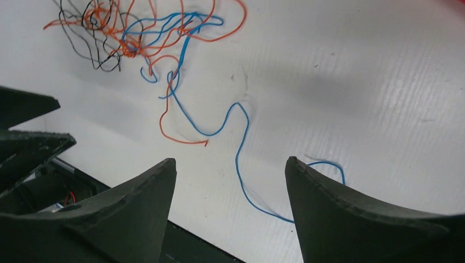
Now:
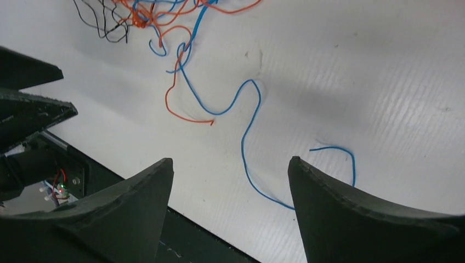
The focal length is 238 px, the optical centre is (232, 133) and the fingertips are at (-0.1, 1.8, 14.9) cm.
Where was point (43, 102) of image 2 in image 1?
[42, 137]
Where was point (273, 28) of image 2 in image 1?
[255, 52]
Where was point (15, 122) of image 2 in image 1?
[18, 159]
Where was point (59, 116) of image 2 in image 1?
[59, 147]
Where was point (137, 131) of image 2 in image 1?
[136, 153]
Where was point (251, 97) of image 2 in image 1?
[240, 118]
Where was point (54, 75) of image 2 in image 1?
[50, 106]
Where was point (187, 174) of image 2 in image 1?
[188, 192]
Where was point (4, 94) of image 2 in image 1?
[5, 135]
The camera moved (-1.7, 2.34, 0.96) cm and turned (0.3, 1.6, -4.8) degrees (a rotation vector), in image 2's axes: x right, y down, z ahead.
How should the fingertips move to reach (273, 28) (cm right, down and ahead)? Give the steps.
In image 1: (255, 52)
Lens distortion: small
Corrected for the turn = (255, 52) rotated by (-0.3, -1.6, 4.8) degrees = (255, 56)
Parallax in y = 56 - 28 = 28 px
Pixels from centre = 56 - 133 = -77 px
Depth = (focal length × move down - pixels from centre × move ahead) / parallax = (238 × 2.34 - (-77) × 0.96) / 28 = (556.92 - (-73.92)) / 28 = 630.84 / 28 = 22.5 cm
Right of the camera = (x - centre x) × depth / focal length = (273 - 232) × 22.5 / 238 = 3.9 cm
Down from the camera = (y - centre y) × depth / focal length = (28 - 133) × 22.5 / 238 = -9.9 cm
From the fingertips = (right, down, depth) - fingertips = (3.9, -9.9, 22.5) - (-0.1, 1.8, 14.9) = (4.0, -11.7, 7.6) cm
If I closed now, would that point be between the fingertips? no
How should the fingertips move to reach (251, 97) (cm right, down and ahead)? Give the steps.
In image 1: (240, 118)
Lens distortion: small
Corrected for the turn = (240, 118) rotated by (-0.3, -1.6, 4.8) degrees = (235, 120)
Parallax in y = 120 - 97 = 23 px
Pixels from centre = 120 - 133 = -13 px
Depth = (focal length × move down - pixels from centre × move ahead) / parallax = (238 × 2.34 - (-13) × 0.96) / 23 = (556.92 - (-12.48)) / 23 = 569.4 / 23 = 24.8 cm
Right of the camera = (x - centre x) × depth / focal length = (251 - 232) × 24.8 / 238 = 2.0 cm
Down from the camera = (y - centre y) × depth / focal length = (97 - 133) × 24.8 / 238 = -3.8 cm
From the fingertips = (right, down, depth) - fingertips = (2.0, -3.8, 24.8) - (-0.1, 1.8, 14.9) = (2.1, -5.6, 9.9) cm
If I closed now, would that point be between the fingertips? no
